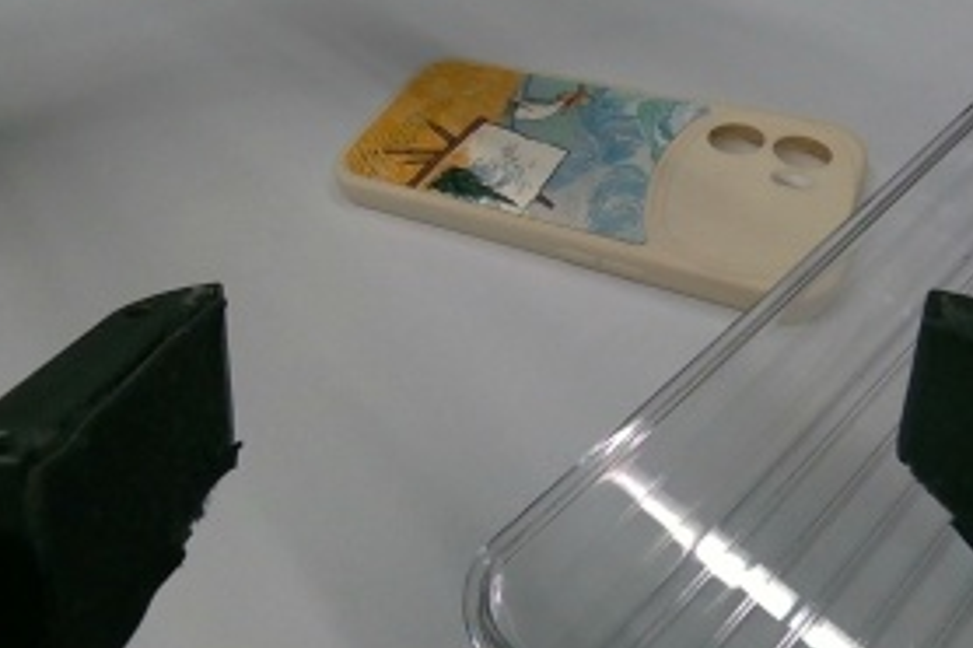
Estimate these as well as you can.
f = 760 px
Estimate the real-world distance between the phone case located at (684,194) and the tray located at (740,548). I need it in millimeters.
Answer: 107
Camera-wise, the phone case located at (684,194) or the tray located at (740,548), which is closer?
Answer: tray
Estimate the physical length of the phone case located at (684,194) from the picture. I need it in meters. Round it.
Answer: 0.16
